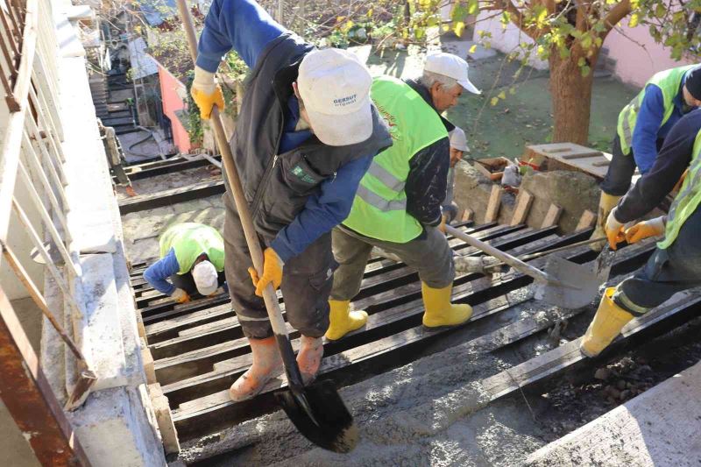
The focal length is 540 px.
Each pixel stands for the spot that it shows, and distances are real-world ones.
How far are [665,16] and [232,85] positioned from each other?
24.2 feet

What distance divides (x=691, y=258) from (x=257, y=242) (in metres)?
2.23

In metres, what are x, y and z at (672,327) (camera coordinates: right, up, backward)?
(2.08, -0.61, -3.50)

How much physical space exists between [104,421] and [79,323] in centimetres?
38

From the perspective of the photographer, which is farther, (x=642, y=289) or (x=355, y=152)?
(x=642, y=289)

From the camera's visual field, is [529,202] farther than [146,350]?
Yes

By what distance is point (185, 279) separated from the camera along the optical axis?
194 inches

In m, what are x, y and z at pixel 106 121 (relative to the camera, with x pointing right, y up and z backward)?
(-10.14, 4.66, -22.50)

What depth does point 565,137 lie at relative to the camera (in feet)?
24.0

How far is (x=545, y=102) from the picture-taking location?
1416 centimetres

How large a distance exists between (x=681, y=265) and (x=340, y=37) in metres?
9.07

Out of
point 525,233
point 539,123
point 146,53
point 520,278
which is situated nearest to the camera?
point 520,278

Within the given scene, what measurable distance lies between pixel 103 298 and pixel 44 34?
10.2 feet

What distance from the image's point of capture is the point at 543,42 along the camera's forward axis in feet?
16.8

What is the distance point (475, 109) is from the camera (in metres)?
14.0

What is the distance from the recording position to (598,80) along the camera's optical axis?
1495cm

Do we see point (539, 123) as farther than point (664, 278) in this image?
Yes

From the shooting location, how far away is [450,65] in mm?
3143

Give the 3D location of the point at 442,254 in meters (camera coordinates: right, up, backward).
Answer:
(0.58, -0.13, -3.45)

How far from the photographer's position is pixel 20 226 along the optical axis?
265cm

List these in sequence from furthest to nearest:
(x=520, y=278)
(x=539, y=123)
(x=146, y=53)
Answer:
(x=146, y=53)
(x=539, y=123)
(x=520, y=278)

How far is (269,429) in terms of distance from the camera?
2744mm

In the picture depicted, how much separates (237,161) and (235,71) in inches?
360
